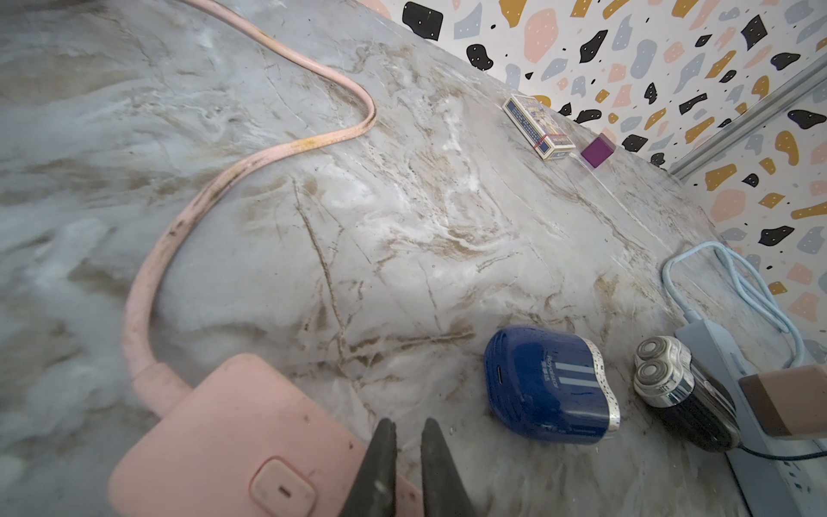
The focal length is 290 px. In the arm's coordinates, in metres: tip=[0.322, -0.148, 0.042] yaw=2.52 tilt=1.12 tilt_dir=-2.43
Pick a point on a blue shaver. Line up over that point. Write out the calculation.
Blue shaver: pixel (550, 384)
Going straight down, the gripper lands at: (371, 442)
Offset right in the image ≈ 0.077 m
Offset up in the image ≈ 0.023 m
Image right, in the arm's axes = (cos(yaw), sin(yaw)) = (cos(2.52), sin(2.52)) = (-0.813, 0.582)
Image up, in the arm's axes = (-sin(yaw), cos(yaw)) = (-0.582, -0.813)
Move = offset right × image right + offset up × image up = 0.077 × (-0.813, 0.582) + 0.023 × (-0.582, -0.813) = (-0.076, 0.026) m
Target = tip + move = (0.322, -0.148) + (-0.076, 0.026) = (0.246, -0.122) m
Distance to move = √((-0.076)² + 0.026²) = 0.080 m
Lined up to begin with (within 0.02 m)? 0.080 ≥ 0.02, so no
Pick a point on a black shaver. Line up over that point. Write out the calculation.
Black shaver: pixel (679, 393)
Going straight down, the gripper lands at: (371, 442)
Offset right in the image ≈ 0.205 m
Offset up in the image ≈ 0.033 m
Image right, in the arm's axes = (cos(yaw), sin(yaw)) = (cos(2.52), sin(2.52)) = (-0.813, 0.582)
Image up, in the arm's axes = (-sin(yaw), cos(yaw)) = (-0.582, -0.813)
Move = offset right × image right + offset up × image up = 0.205 × (-0.813, 0.582) + 0.033 × (-0.582, -0.813) = (-0.186, 0.092) m
Target = tip + move = (0.322, -0.148) + (-0.186, 0.092) = (0.136, -0.056) m
Distance to move = √((-0.186)² + 0.092²) = 0.208 m
Lined up to begin with (within 0.02 m)? 0.208 ≥ 0.02, so no
